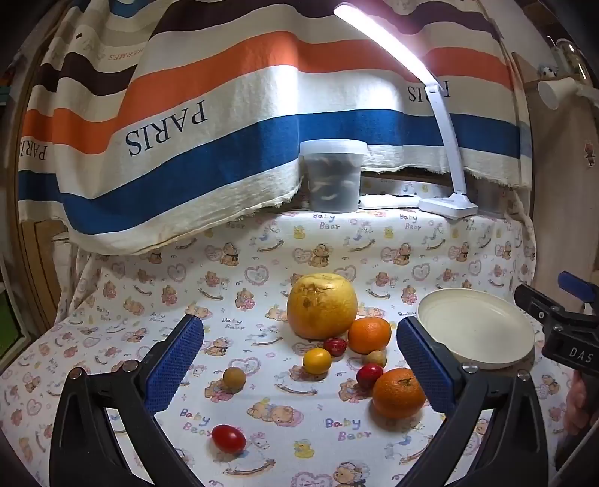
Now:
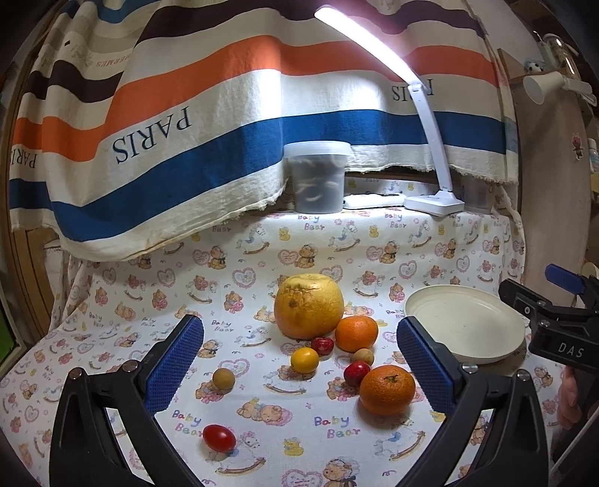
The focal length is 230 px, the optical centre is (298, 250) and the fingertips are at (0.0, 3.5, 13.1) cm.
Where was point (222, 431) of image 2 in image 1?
[232, 432]
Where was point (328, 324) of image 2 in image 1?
[341, 324]
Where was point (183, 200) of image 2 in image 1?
[197, 195]
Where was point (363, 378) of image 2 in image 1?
[376, 381]
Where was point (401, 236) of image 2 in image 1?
[416, 238]
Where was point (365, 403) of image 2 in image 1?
[377, 405]
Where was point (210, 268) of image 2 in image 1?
[222, 264]
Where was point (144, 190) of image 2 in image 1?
[157, 183]
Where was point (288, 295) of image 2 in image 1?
[302, 294]
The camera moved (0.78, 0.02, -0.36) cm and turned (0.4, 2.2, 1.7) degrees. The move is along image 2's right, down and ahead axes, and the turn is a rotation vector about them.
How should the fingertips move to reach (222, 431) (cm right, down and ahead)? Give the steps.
Same point in image 1: (232, 432)
Lens distortion: too large to triangulate
Estimated depth ≈ 12.9 cm
Right of the camera ≈ -5.8 cm
Down from the camera ≈ 14.0 cm
From the fingertips = (right, down, depth) - fingertips = (-5.8, 14.0, 12.9) - (0.0, 3.5, 13.1) = (-5.8, 10.5, -0.2) cm
Is that point where the fingertips would close? no
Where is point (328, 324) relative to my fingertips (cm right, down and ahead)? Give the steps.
Same point in image 1: (341, 324)
Lens distortion: small
With the camera's turn undone = (341, 324) rotated by (-0.4, -2.2, -1.7) degrees = (334, 324)
Parallax in x = 334 - 328 = 6 px, too small to triangulate
Estimated depth ≈ 25.1 cm
Right of the camera ≈ 3.4 cm
Down from the camera ≈ 8.4 cm
From the fingertips = (right, down, depth) - fingertips = (3.4, 8.4, 25.1) - (0.0, 3.5, 13.1) = (3.4, 4.9, 12.0) cm
Is that point where the fingertips would close? no
